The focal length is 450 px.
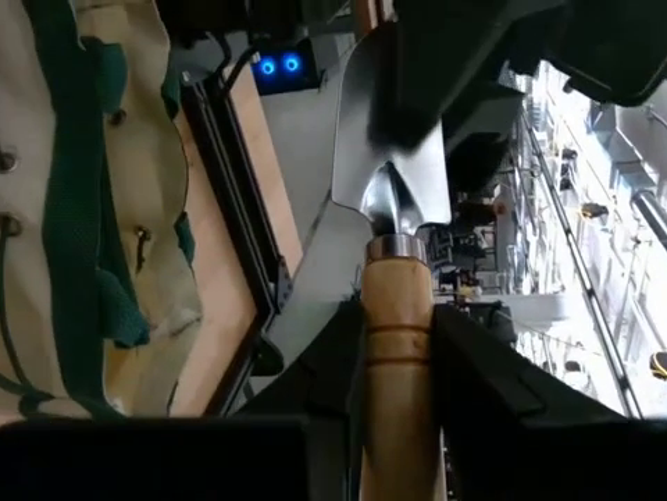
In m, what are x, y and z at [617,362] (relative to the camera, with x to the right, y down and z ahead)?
(2.293, 0.903, 3.482)

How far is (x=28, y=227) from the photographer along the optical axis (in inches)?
6.82

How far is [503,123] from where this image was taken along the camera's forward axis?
0.617 feet

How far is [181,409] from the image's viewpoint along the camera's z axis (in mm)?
452

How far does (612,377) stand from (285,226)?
3842mm

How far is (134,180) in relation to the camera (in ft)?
0.756

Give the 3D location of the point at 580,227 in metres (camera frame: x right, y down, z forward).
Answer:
(2.379, -0.221, 4.191)

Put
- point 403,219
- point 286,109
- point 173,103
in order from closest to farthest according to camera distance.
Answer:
point 403,219 < point 173,103 < point 286,109

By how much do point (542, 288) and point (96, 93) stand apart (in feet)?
15.478

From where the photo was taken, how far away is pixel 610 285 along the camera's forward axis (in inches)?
148.77

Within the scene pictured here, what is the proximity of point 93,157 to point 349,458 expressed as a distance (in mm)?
160

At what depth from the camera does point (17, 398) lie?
193 millimetres

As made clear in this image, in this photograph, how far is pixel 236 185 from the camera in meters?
0.549

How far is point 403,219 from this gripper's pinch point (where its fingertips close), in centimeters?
2.6

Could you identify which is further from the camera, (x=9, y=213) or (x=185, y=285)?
(x=185, y=285)

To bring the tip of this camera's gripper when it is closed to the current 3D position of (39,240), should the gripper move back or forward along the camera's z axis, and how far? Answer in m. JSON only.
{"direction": "forward", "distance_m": 0.064}

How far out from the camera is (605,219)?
3.916 meters

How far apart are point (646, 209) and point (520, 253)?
134.5 cm

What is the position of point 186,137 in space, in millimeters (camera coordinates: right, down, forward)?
(-154, -120, 484)

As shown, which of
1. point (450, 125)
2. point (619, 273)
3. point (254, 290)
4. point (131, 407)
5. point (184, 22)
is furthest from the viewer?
point (619, 273)

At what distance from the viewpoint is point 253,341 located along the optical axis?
0.568m

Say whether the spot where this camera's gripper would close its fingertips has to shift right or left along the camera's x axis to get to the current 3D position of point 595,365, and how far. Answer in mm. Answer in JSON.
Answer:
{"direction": "right", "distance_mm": 2271}

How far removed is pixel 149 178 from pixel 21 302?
0.276ft

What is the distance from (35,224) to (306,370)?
15.0 cm

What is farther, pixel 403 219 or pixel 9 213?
pixel 9 213

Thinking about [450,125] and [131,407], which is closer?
[450,125]

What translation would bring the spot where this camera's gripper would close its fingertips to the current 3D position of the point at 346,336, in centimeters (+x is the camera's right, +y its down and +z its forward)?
(-1.4, -0.2, -2.4)
